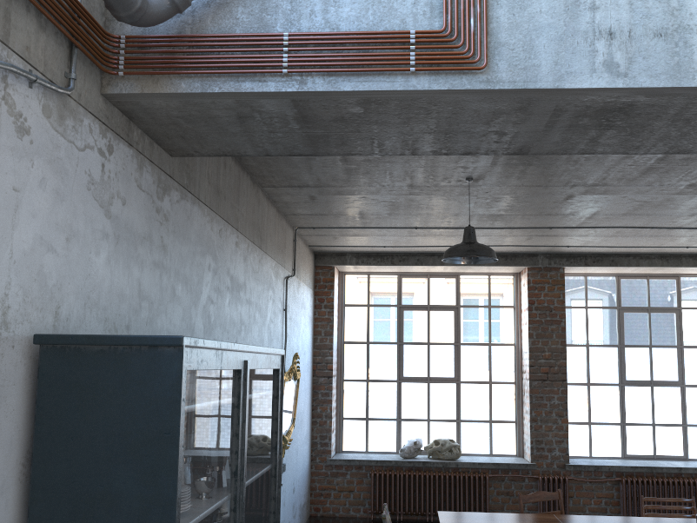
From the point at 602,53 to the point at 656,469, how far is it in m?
9.12

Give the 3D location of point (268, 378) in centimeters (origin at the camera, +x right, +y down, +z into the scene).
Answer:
(-49, 72, 478)

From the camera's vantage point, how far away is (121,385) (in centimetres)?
283

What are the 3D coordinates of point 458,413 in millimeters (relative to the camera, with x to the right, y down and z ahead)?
(1730, 2385, 12139)

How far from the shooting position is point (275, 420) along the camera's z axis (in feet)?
16.4

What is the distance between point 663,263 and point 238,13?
9.43 metres

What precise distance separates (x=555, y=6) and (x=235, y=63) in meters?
1.47

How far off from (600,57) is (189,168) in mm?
2701

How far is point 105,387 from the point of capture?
2833 millimetres

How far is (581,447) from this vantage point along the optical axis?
1194cm

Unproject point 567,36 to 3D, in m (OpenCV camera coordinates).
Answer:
(0.97, -1.00, 3.43)

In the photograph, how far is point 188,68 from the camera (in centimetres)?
354

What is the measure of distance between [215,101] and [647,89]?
6.44 feet

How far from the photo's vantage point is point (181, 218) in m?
4.84

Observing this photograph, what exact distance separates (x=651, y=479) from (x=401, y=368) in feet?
13.0

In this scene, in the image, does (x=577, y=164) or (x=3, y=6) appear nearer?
(x=3, y=6)

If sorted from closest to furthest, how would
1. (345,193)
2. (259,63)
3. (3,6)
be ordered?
(3,6), (259,63), (345,193)

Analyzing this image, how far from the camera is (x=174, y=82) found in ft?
11.6

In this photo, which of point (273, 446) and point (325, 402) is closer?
point (273, 446)

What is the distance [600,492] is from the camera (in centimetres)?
1109

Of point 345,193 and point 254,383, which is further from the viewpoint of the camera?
point 345,193

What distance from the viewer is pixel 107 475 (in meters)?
2.79

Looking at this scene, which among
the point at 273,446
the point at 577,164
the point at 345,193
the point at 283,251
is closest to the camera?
the point at 273,446
